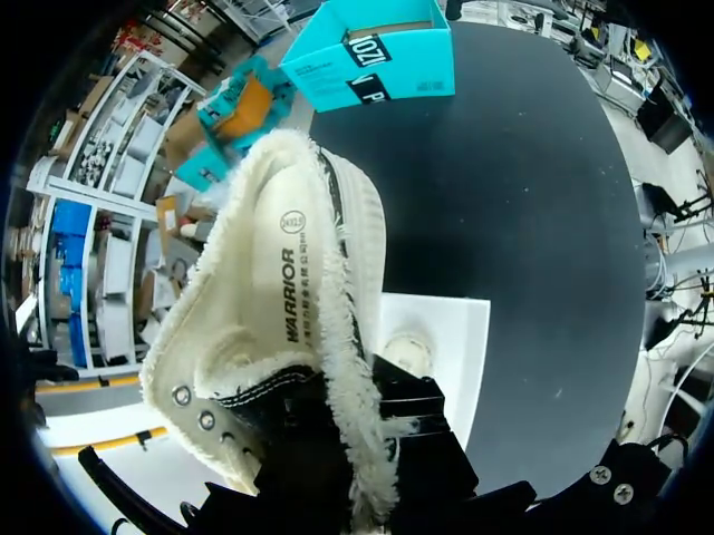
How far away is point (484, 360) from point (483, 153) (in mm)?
316

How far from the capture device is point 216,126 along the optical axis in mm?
1047

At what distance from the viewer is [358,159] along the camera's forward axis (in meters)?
0.38

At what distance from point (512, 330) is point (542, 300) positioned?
64 millimetres

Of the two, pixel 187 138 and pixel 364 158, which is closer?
pixel 364 158

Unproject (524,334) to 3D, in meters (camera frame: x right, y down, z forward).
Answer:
(0.227, 0.086, 0.268)

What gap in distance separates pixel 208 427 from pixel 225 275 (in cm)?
6.7

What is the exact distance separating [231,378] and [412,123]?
0.43m

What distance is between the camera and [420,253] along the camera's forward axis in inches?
12.95

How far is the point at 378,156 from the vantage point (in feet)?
1.19

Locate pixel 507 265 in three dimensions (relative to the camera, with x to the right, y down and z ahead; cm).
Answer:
(20.0, -1.2, 28.7)

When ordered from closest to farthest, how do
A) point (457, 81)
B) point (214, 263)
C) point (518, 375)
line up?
point (214, 263) < point (518, 375) < point (457, 81)

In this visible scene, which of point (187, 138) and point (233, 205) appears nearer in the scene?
point (233, 205)

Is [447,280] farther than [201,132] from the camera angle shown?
No

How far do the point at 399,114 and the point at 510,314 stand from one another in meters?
0.39

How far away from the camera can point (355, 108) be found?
38.9 cm

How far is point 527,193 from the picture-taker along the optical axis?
0.921ft

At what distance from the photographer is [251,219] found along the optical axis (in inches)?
4.20

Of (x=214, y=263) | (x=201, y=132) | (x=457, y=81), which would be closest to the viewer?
(x=214, y=263)

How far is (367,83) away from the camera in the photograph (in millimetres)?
321

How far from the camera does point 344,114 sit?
0.40m

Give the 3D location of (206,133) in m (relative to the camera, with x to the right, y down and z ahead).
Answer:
(-0.945, -0.852, 0.998)

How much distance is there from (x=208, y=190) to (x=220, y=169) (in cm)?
19.1
